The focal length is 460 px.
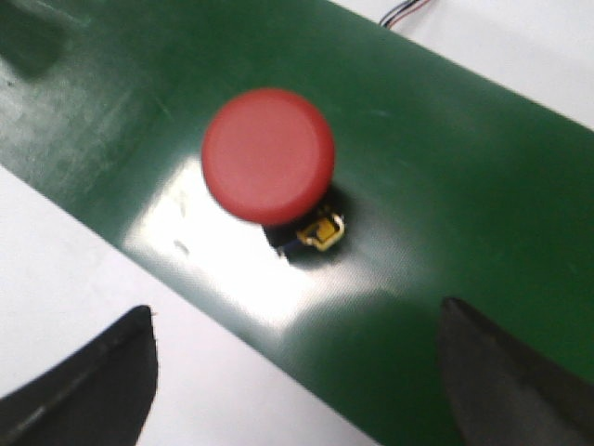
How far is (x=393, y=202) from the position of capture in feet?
0.64

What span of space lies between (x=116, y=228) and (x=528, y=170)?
180 millimetres

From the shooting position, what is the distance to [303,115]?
0.13 meters

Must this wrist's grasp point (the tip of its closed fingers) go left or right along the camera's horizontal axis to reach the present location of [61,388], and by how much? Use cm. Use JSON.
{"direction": "left", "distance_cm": 4.2}

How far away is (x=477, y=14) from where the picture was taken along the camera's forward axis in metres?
0.28

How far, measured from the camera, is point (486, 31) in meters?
0.28

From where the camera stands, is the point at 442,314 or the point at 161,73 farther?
the point at 161,73

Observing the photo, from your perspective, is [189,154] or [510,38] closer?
[189,154]

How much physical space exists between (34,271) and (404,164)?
234 mm

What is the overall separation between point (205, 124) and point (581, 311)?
0.17 m

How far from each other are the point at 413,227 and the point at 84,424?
0.15 metres

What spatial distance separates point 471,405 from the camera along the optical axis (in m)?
0.10

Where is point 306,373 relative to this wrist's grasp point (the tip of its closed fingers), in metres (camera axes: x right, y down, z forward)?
(0.002, 0.033, 0.070)

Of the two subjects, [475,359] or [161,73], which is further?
[161,73]

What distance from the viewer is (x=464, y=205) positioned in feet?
0.63

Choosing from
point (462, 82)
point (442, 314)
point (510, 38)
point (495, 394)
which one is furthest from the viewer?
point (510, 38)

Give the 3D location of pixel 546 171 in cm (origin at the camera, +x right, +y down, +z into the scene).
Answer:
(10.4, -1.7, 19.0)

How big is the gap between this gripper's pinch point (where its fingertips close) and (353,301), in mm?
77

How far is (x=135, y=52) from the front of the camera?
0.23m

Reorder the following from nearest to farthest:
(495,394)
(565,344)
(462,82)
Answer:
(495,394) < (565,344) < (462,82)

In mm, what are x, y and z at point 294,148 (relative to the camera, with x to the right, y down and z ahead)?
(0, -18, 126)

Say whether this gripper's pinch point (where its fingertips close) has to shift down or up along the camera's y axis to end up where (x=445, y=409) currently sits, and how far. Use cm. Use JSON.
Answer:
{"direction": "down", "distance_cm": 4.4}

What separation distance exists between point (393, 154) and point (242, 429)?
0.554 feet

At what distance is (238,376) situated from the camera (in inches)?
10.15

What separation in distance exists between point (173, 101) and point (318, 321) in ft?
0.40

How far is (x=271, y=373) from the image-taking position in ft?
0.84

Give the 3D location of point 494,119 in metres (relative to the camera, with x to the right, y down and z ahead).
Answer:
(0.086, -0.040, 0.197)
